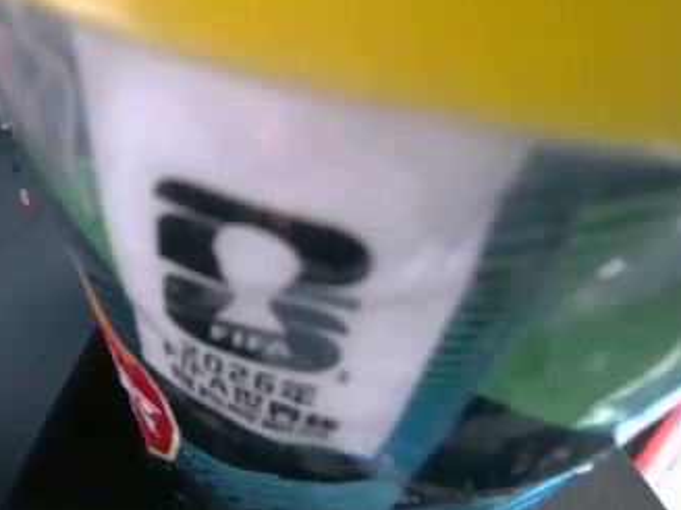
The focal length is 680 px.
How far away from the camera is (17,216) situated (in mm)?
341

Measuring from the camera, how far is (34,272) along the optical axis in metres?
0.331

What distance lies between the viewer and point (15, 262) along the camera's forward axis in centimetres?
33.4

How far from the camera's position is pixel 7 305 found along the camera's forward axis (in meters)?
0.314

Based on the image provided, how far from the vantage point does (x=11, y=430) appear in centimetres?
27.3
